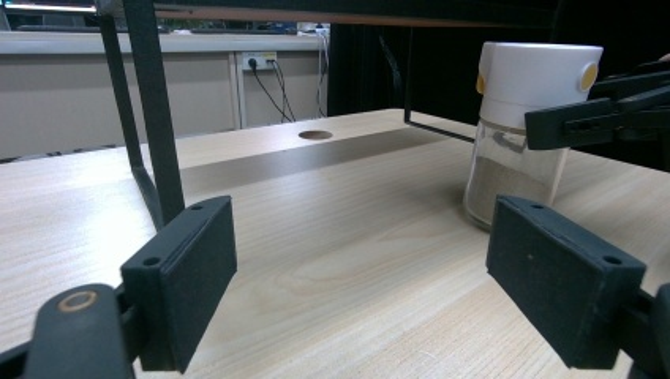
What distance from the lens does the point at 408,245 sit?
0.721 ft

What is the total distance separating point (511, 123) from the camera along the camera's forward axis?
0.19 m

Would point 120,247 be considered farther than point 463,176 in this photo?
No

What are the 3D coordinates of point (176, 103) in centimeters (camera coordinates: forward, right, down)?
(139.1, -64.6, -35.4)

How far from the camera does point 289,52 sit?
5.242 feet

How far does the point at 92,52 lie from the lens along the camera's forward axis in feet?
3.82

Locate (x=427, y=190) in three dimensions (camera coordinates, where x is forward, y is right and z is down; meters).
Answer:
(0.297, 0.080, 0.000)

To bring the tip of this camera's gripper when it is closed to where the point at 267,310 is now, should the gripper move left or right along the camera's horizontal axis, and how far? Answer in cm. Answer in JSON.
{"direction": "left", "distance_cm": 4.2}

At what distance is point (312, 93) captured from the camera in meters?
1.74

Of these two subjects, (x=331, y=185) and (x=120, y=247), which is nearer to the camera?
(x=120, y=247)

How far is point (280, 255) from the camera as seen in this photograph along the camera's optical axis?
207 mm

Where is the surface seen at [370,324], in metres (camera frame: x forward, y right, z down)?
(0.158, 0.016, 0.062)

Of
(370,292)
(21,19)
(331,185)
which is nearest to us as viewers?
(370,292)

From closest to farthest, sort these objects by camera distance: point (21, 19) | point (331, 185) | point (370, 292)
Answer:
point (370, 292), point (331, 185), point (21, 19)

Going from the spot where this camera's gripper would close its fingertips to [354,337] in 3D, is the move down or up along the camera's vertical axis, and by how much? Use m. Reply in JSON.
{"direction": "down", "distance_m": 0.057}

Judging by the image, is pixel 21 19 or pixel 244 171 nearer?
pixel 244 171

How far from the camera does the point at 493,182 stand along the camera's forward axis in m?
0.21

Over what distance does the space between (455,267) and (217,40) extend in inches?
56.36

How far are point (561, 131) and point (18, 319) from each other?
28.7 centimetres

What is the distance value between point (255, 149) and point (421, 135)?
22.4 cm

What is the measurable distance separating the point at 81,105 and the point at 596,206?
149.4cm

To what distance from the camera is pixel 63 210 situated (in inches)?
10.04

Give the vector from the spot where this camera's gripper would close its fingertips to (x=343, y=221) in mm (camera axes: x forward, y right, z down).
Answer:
(132, -4, 15)

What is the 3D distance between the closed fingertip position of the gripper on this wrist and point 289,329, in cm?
7.5

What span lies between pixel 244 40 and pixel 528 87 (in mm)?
1452

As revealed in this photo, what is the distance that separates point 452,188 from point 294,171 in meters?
0.15

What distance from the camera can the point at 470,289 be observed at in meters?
0.18
